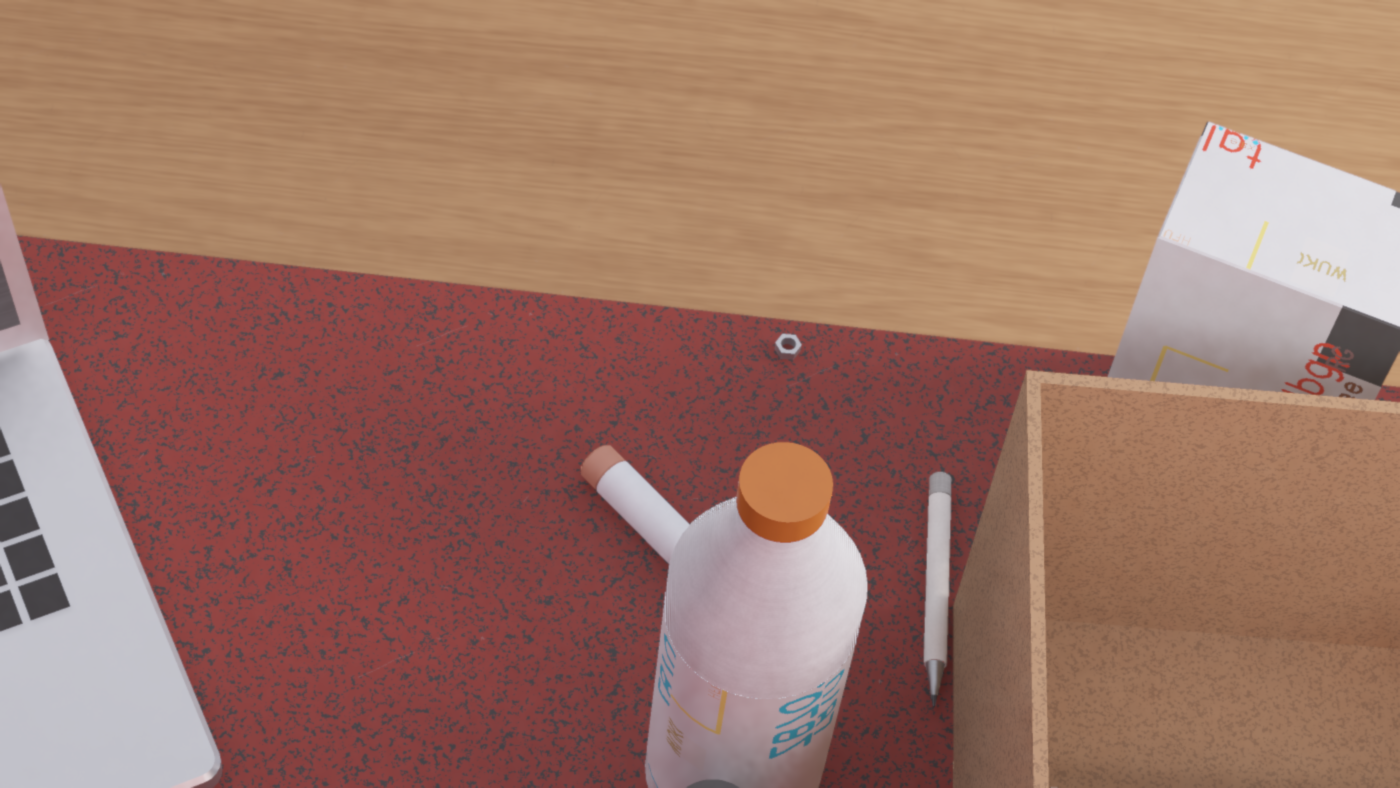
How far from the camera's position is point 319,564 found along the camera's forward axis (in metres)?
1.04

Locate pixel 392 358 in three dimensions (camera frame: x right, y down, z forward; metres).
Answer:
(-0.130, -0.015, 1.102)

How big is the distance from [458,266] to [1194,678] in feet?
4.12

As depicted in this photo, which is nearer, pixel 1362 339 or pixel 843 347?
pixel 1362 339

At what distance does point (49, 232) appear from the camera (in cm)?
220.0

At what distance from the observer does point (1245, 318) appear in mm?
980

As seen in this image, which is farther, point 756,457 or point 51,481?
point 51,481

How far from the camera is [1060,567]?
101.6 centimetres

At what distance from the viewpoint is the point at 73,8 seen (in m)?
2.34

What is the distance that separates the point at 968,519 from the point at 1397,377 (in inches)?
48.68

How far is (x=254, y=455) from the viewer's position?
1071mm

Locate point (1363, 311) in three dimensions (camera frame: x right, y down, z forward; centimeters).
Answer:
(24.2, -3.0, 95.2)

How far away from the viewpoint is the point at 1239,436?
933 mm

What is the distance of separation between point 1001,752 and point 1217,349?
19.9 cm

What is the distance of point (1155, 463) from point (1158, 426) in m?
0.03

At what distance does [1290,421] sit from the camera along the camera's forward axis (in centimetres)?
92.3
